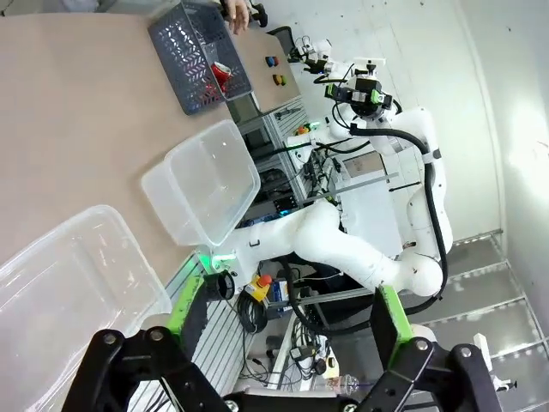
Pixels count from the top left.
How much farther from the camera is the spot at pixel <289, 308> than the spot at pixel <20, 287>? Measure in metres. Reply in plain English. Estimated 0.87 metres.
Estimate the distance that separates the spot at pixel <20, 287> and the spot at pixel <64, 337>. Measure in metres. Reply in plain English. 0.10 metres
Which of the spot at pixel <64, 337> and the spot at pixel <272, 123> is the camera farther from? Reply in plain English. It's the spot at pixel <272, 123>.
What is the depth value of the spot at pixel <464, 15>? Measure in metres. Reply in plain English. The camera is 2.47 metres from the spot at pixel <464, 15>.
How far does the spot at pixel <289, 308> sit from the spot at pixel <485, 326>? Measure in metres. Reply in plain English. I'd say 2.87 metres.
Measure how far the spot at pixel <464, 15> and the spot at pixel <272, 123> are from each other. Measure in metres. Reply in plain English. It's about 2.65 metres.
What's the distance to the spot at pixel <485, 326> from the camera position? Measure in metres. Reply in plain English. Roughly 2.71 metres.
